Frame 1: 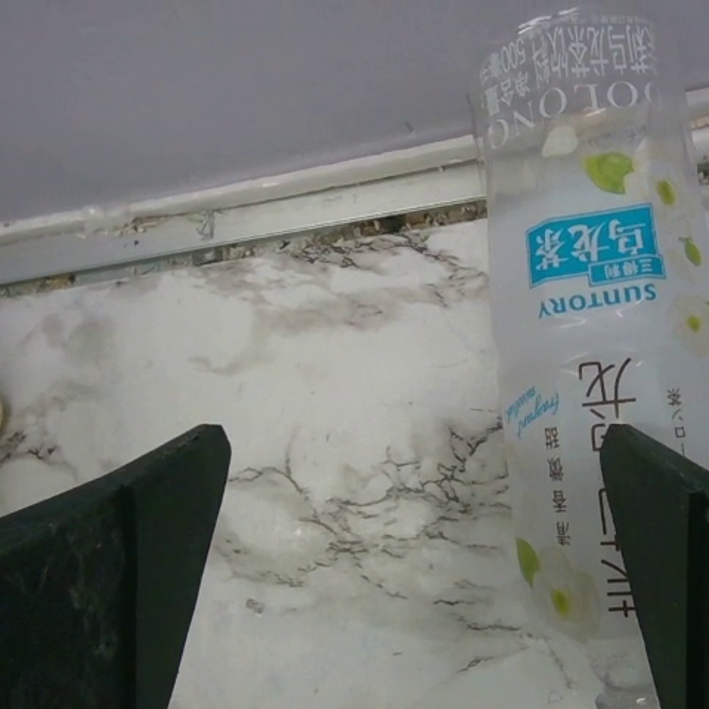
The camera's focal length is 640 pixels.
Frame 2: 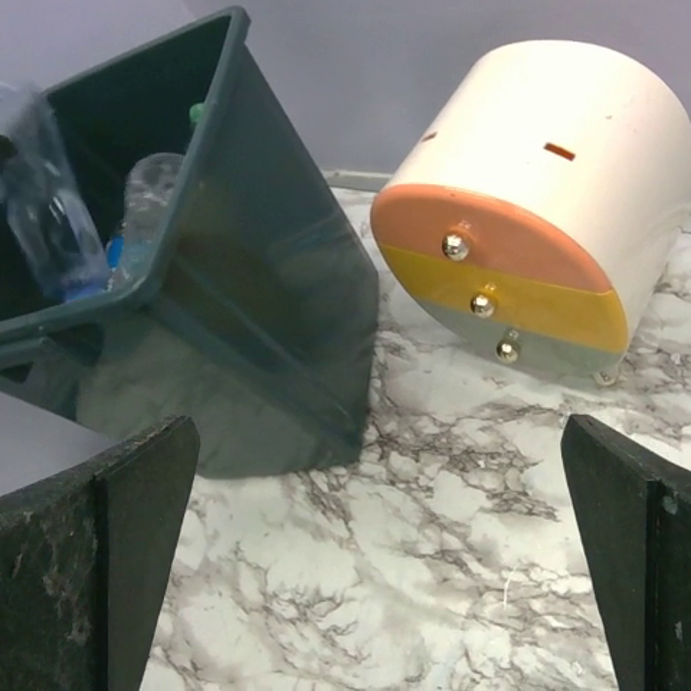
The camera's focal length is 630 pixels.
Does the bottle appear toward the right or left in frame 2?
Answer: Left
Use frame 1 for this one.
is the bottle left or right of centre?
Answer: Right
